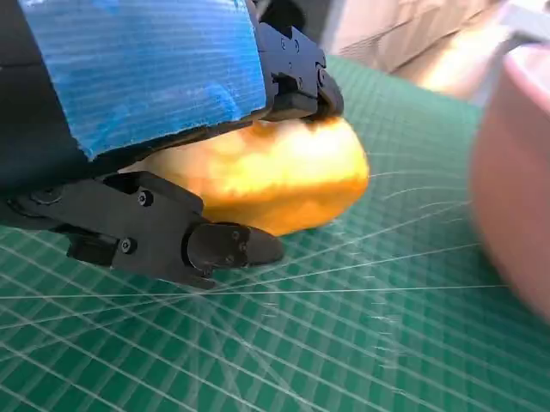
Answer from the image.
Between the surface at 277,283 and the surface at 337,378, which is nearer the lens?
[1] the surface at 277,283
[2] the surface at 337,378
2
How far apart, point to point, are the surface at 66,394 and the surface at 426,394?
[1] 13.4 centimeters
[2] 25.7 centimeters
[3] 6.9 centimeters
1
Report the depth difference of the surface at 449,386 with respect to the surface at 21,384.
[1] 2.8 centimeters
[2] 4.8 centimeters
1
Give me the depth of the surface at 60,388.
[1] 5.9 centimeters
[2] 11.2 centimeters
2
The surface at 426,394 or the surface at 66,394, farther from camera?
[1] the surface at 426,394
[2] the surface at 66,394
1
